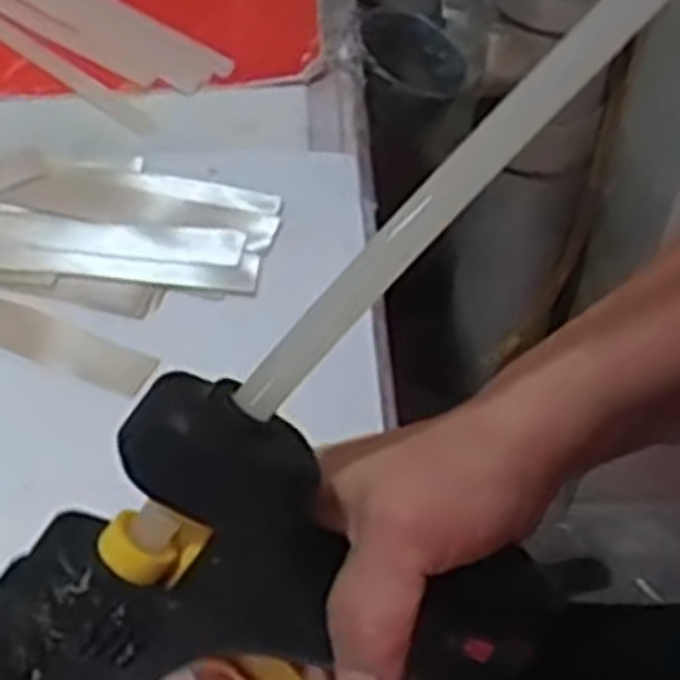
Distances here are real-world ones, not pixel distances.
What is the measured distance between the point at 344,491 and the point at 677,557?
0.94 m

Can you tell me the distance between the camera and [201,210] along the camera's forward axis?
54.4 centimetres

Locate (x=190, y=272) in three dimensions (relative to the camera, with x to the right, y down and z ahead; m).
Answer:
(-0.070, -0.031, 0.514)

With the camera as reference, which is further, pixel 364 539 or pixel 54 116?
pixel 54 116

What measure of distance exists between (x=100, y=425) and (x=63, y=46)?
275mm

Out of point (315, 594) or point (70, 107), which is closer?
point (315, 594)

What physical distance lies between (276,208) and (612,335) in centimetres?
23.7

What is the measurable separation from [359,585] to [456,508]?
3.4 cm

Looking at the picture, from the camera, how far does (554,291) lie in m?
1.15

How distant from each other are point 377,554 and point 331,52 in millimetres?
395

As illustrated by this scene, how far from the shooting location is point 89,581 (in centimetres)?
28.2

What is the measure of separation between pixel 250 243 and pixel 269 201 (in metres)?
0.03

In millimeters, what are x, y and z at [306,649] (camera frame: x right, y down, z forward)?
(-10, 88, 315)

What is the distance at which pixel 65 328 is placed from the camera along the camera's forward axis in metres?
0.49

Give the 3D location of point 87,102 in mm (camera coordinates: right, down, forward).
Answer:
(-138, -130, 602)

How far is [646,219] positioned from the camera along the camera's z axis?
105.3cm

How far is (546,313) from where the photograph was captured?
1171 millimetres

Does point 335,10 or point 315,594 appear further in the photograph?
point 335,10

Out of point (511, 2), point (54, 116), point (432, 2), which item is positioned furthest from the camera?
point (432, 2)

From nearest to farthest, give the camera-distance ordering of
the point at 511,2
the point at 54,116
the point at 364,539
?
1. the point at 364,539
2. the point at 54,116
3. the point at 511,2

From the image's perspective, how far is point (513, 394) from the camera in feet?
1.11

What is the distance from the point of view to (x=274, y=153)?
57.7 cm

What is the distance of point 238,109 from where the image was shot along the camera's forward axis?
597mm
